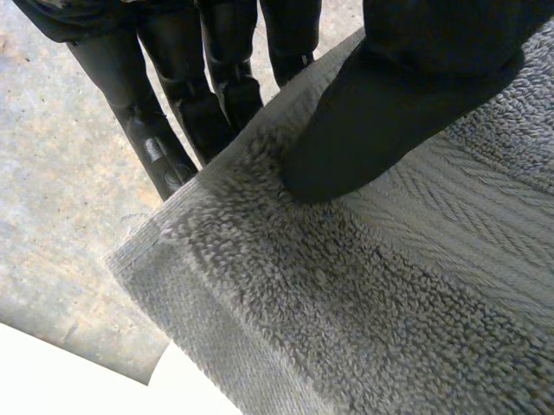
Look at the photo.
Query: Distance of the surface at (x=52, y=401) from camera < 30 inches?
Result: yes
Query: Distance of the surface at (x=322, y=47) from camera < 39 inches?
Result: yes
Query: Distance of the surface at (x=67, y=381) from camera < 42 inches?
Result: yes
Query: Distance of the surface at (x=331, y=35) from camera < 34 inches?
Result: yes
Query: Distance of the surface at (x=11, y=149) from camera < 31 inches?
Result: yes
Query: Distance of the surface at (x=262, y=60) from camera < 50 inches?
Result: yes
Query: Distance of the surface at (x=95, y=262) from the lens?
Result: 19.7 inches
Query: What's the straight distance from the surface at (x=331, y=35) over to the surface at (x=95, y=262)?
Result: 20.0 inches
